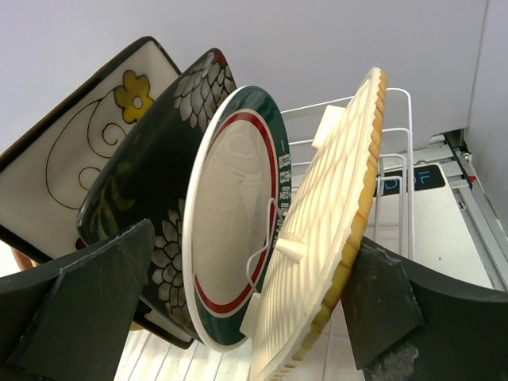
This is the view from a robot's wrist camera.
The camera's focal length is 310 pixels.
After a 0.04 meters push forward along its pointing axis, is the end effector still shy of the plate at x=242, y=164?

Yes

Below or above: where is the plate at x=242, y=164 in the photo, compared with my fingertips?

Above

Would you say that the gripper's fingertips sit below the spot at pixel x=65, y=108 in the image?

Yes

